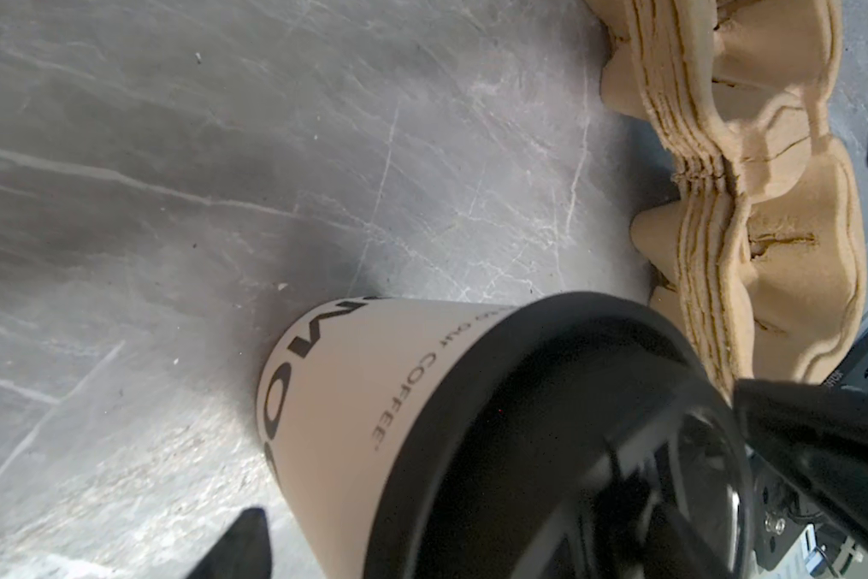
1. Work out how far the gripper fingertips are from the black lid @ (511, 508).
approx. 1.5 cm
